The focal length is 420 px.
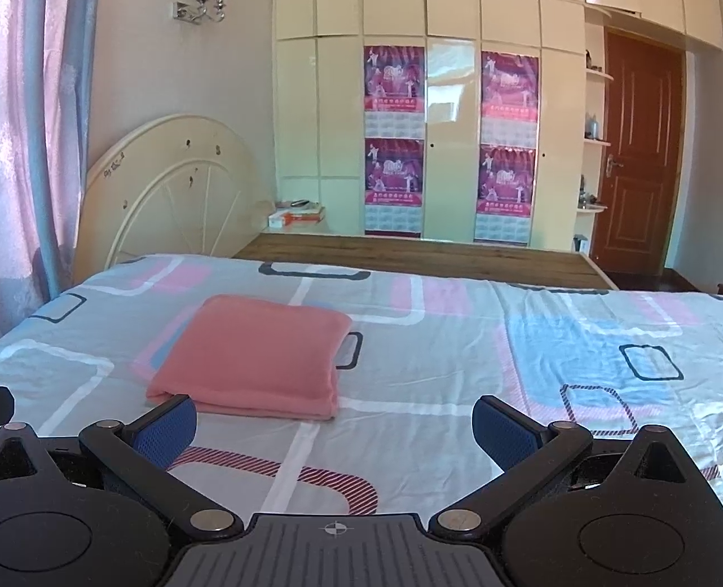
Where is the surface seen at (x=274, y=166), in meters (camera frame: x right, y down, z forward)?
(-0.573, -0.851, 2.661)

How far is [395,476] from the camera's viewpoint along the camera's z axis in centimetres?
37.0

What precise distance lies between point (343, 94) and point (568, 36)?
1.591 m

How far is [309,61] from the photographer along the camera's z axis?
2395 millimetres

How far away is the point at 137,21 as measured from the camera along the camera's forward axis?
1102 millimetres

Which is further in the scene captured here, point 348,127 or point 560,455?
point 348,127

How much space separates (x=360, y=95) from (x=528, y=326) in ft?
7.270

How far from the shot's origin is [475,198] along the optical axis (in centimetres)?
266.0

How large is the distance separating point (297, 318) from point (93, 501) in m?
0.584

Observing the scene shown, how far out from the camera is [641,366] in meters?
0.594

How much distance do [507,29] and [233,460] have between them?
2.803 meters

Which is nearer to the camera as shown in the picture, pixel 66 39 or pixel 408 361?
pixel 408 361

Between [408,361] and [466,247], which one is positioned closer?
[408,361]

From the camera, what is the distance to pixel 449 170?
260.8 cm

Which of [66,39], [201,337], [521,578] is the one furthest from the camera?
[66,39]

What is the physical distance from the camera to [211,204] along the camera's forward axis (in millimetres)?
1782

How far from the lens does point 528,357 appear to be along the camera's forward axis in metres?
0.626

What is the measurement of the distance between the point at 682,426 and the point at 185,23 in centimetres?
203.2

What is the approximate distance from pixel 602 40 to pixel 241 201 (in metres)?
2.899

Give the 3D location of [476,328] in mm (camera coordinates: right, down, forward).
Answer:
(195, 58, 688)

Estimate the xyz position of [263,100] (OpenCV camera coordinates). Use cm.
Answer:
(-59.2, -119.2, 233.9)

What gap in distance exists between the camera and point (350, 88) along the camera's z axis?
2.459 meters

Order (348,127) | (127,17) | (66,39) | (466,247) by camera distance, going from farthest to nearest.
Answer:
1. (348,127)
2. (466,247)
3. (127,17)
4. (66,39)
